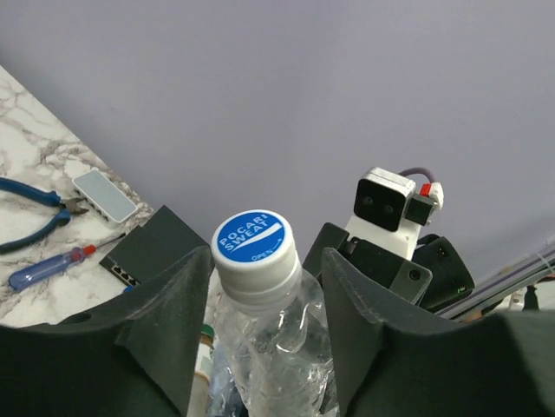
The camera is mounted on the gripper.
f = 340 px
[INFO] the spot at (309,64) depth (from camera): 59 cm.
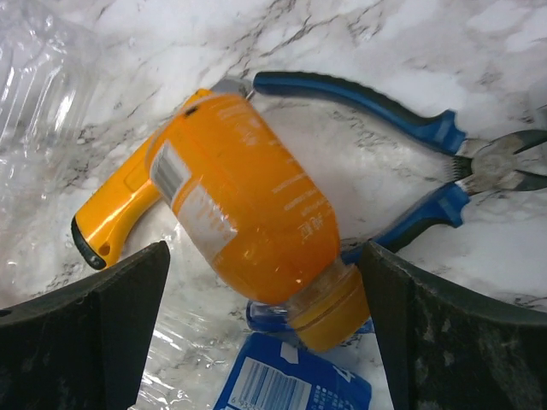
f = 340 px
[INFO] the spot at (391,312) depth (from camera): 11 cm.
